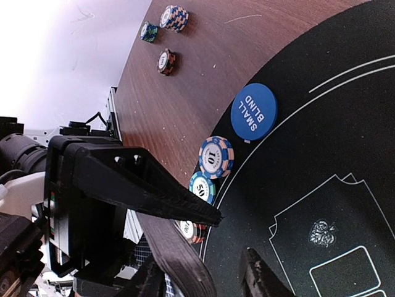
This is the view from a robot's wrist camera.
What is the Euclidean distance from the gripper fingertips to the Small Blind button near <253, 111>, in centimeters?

12.1 centimeters.

